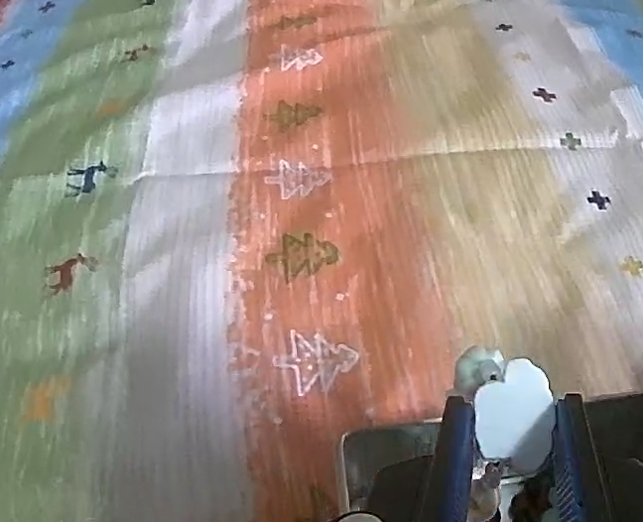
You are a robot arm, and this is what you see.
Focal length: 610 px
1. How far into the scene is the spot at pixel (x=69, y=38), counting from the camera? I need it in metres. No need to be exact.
0.51 m
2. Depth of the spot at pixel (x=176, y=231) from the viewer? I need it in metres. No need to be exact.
0.36 m
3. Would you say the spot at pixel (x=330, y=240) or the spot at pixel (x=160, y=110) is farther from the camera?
the spot at pixel (x=160, y=110)
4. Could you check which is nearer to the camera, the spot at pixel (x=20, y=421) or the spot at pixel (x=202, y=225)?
the spot at pixel (x=20, y=421)
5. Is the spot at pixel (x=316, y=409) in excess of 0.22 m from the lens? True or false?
true
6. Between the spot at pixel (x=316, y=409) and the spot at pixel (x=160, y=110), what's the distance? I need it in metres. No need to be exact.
0.26 m
